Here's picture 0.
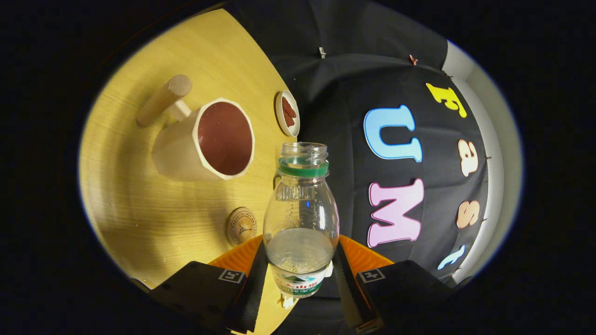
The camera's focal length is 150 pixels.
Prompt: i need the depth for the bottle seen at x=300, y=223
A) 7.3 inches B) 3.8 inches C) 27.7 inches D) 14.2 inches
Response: B)

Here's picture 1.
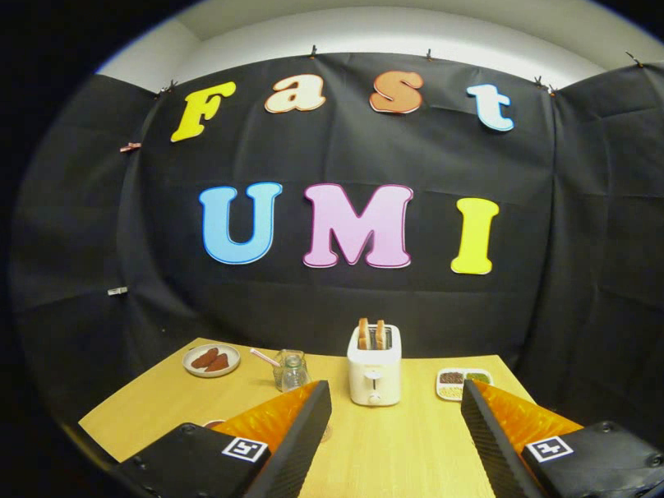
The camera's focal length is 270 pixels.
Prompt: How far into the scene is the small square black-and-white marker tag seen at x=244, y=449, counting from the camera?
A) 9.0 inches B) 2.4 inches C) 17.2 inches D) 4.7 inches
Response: B)

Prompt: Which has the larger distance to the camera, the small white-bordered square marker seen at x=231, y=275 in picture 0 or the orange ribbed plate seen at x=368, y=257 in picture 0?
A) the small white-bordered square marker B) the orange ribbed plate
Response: B)

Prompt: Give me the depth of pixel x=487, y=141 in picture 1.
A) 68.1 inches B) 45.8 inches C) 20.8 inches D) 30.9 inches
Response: D)

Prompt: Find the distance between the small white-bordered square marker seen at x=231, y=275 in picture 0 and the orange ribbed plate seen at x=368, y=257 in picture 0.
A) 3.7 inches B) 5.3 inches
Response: A)

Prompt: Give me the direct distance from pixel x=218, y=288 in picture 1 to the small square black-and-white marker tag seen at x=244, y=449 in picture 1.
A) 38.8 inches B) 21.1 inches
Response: A)

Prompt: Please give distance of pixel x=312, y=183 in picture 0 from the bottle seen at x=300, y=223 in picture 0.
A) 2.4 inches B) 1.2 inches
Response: B)

